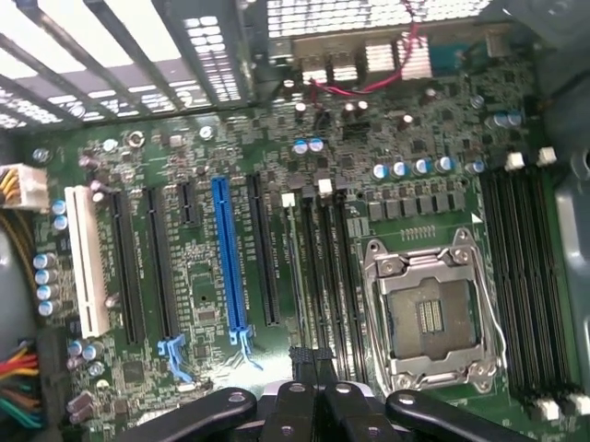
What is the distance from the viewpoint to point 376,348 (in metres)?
0.220

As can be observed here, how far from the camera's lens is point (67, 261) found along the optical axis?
216 mm

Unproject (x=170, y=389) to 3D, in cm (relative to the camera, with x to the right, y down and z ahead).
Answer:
(-7.5, 9.9, 21.7)

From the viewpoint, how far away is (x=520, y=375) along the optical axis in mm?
222

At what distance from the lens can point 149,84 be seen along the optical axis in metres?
0.177

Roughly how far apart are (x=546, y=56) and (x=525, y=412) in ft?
0.724

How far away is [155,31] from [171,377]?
185mm

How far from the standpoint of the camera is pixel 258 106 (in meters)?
0.225

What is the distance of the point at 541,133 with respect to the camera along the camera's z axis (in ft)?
0.756

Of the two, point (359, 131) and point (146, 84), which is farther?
point (359, 131)

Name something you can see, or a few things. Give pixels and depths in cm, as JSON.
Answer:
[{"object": "motherboard", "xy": [203, 304], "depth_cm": 21.9}, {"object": "open cpu socket", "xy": [434, 318], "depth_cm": 22.1}]

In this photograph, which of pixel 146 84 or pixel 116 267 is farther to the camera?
pixel 116 267

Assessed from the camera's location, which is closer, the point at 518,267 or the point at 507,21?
the point at 507,21

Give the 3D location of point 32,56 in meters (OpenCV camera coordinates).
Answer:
(-0.103, -0.066, 0.141)

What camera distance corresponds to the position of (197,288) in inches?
8.64

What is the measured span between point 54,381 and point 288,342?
0.131m

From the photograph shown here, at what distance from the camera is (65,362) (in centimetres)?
20.8

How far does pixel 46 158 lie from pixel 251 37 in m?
0.144
